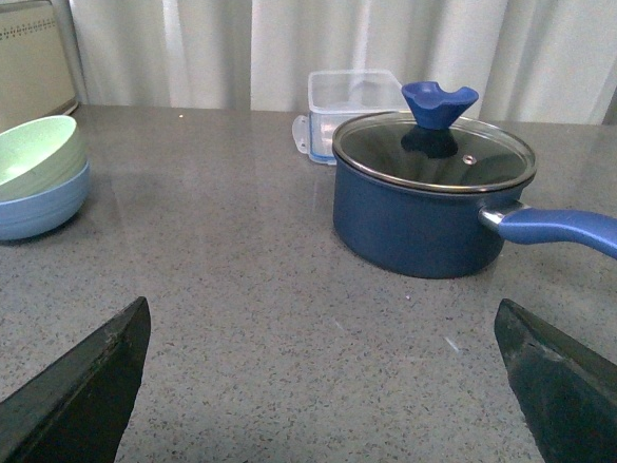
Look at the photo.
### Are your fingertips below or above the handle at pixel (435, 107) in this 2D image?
below

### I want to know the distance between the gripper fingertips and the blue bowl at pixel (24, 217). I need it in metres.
0.341 metres

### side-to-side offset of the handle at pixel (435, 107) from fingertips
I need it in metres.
right by 0.112 metres

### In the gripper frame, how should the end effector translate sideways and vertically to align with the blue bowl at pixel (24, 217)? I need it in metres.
left by 0.226 metres, then down by 0.110 metres

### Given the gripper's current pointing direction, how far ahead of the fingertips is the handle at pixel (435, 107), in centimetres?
24.9 centimetres

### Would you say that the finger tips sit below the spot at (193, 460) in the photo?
no

